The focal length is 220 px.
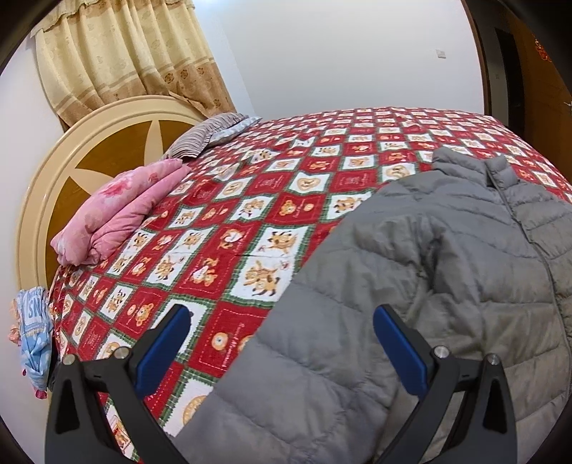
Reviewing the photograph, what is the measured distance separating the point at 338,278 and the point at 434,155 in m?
0.310

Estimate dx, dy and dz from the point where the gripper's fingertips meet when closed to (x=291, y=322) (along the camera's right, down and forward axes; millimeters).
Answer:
(11, 35, 61)

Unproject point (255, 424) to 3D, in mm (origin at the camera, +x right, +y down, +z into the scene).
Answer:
(-18, 137, 126)

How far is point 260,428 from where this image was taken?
123mm

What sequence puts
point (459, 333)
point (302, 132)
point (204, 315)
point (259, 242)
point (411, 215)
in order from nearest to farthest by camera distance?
point (459, 333), point (411, 215), point (204, 315), point (259, 242), point (302, 132)

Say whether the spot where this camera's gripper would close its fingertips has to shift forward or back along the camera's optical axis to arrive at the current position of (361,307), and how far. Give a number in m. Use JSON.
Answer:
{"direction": "forward", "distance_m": 0.047}

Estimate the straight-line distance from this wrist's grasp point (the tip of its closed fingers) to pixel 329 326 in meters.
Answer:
0.073

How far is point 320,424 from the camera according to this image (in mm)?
117

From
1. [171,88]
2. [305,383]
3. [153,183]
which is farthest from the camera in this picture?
[171,88]

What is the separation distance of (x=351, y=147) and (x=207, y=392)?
597 mm

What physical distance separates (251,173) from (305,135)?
0.307 m

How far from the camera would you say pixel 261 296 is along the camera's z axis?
0.815 feet

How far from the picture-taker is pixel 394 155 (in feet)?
1.379

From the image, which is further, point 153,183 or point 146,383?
point 153,183

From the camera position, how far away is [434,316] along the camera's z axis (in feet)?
0.414

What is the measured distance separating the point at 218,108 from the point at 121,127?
0.816 m

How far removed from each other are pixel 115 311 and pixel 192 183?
0.474 meters

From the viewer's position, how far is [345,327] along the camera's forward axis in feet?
0.560

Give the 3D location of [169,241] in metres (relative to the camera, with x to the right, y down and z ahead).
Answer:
(-0.227, -0.006, 0.412)

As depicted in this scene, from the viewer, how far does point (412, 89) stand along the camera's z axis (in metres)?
1.291

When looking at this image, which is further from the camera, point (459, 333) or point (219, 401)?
point (219, 401)

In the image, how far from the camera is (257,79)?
5.629 ft

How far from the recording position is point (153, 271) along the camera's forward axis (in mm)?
347

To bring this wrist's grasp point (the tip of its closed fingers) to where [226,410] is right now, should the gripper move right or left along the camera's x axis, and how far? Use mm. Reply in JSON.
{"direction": "left", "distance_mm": 44}

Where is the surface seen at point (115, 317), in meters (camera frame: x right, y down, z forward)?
(-0.274, 0.121, 0.278)

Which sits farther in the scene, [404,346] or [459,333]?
[459,333]

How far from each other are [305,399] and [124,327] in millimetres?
280
